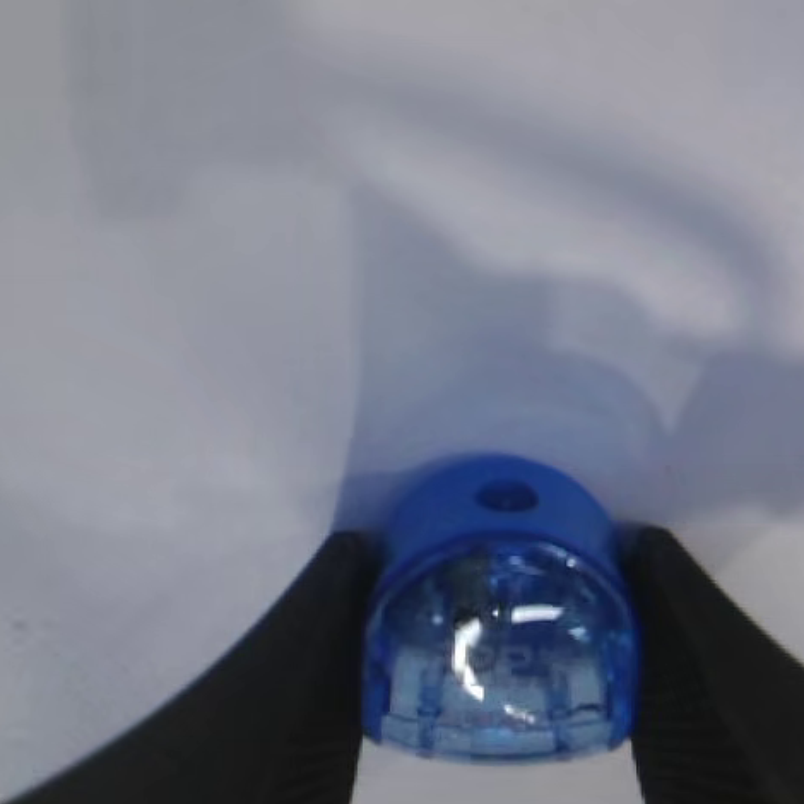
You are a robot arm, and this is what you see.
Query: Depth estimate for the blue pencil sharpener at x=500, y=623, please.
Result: 100 millimeters
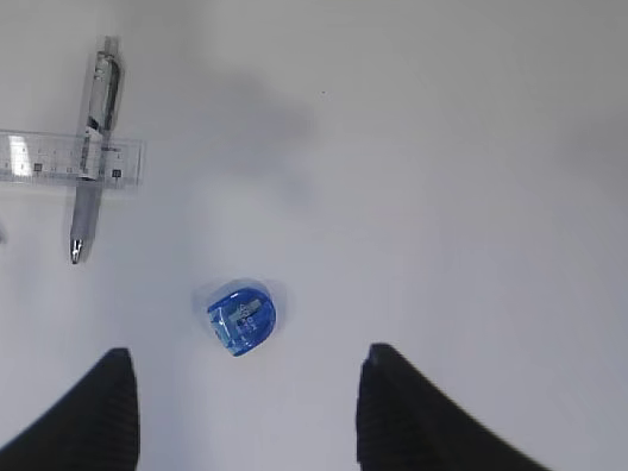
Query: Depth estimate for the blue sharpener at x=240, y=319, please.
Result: 363 millimeters
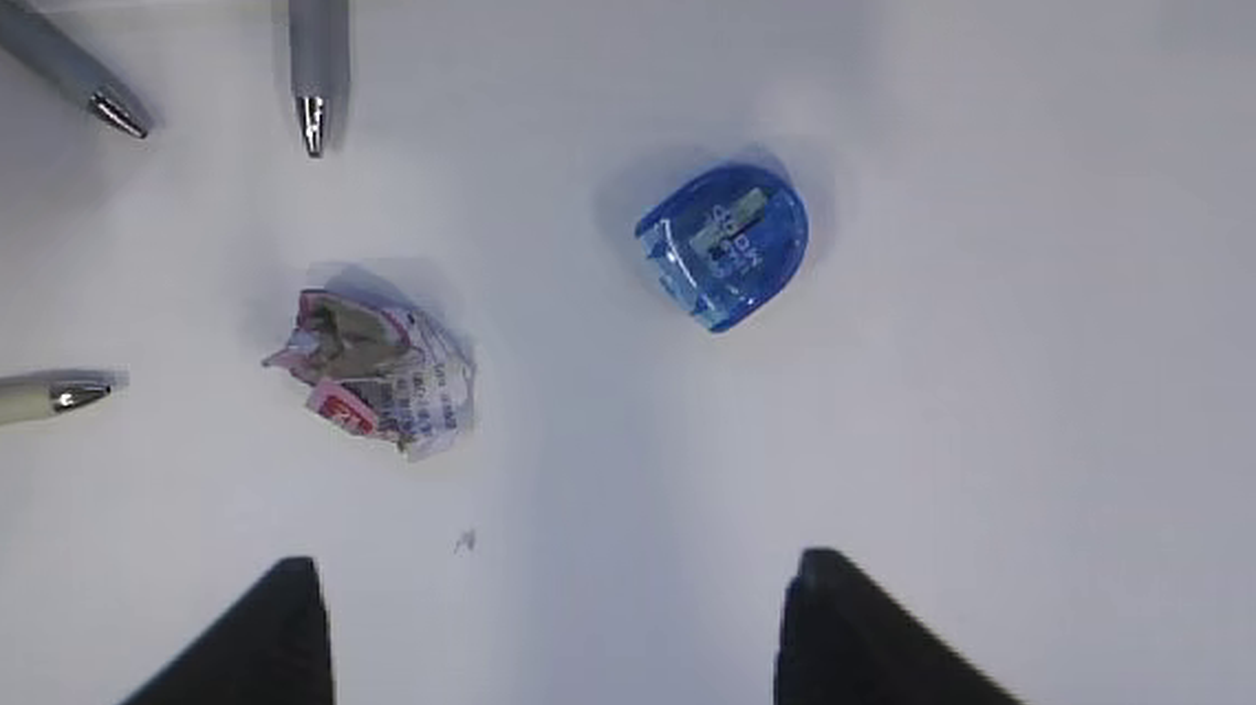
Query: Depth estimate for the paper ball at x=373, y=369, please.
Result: 290 millimeters
